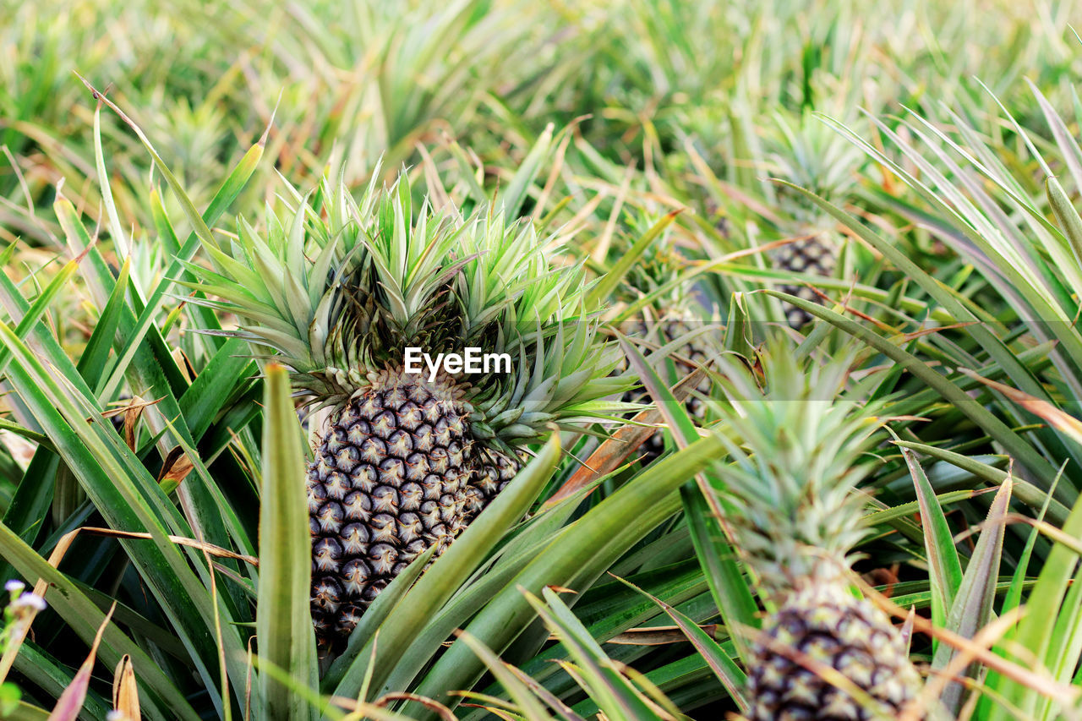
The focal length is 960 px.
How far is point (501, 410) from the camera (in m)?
0.64
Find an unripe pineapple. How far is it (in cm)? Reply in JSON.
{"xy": [390, 411], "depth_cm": 61.5}
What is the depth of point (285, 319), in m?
0.61
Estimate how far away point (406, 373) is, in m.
0.63
